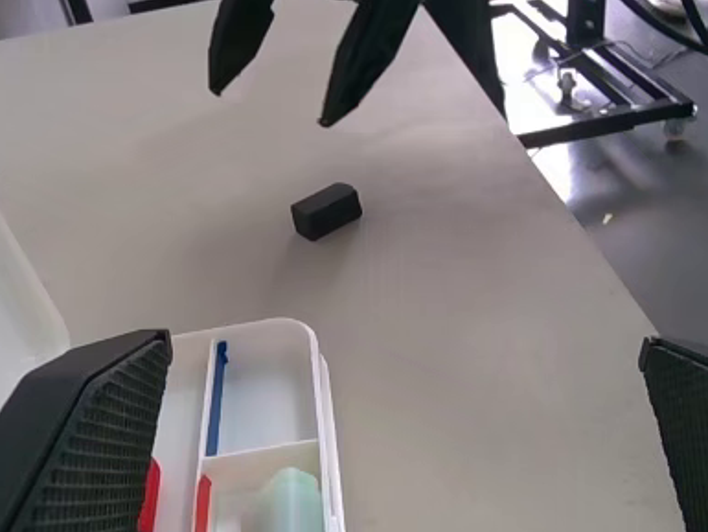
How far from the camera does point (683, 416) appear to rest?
0.090 metres

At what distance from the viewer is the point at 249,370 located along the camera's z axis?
26.7 cm

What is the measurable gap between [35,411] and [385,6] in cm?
26.8

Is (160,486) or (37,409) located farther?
(160,486)

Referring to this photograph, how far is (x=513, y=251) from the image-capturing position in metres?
0.313

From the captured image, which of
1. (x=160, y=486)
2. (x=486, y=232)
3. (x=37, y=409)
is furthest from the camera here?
(x=486, y=232)

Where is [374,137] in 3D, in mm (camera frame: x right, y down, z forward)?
(11, -73, 420)

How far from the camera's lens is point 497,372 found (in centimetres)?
25.2

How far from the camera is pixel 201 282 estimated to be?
12.72 inches

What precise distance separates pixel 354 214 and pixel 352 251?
0.088 feet

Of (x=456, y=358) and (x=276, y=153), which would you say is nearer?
(x=456, y=358)

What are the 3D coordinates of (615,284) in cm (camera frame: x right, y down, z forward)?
(10.2, 0.7, 28.4)

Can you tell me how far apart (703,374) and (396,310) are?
8.04 inches

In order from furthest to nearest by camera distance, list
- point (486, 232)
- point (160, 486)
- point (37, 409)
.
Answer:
point (486, 232) > point (160, 486) > point (37, 409)

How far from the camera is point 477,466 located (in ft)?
0.717

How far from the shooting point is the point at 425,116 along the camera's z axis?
17.16 inches

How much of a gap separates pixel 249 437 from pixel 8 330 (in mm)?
81

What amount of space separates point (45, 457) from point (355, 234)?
27.8 centimetres

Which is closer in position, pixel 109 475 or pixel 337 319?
pixel 109 475

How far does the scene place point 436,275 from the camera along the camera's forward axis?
305 millimetres

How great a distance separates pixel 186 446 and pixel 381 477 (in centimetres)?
6.7

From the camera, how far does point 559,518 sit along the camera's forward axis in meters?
0.200

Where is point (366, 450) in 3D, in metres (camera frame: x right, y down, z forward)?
(0.004, 0.059, 0.229)
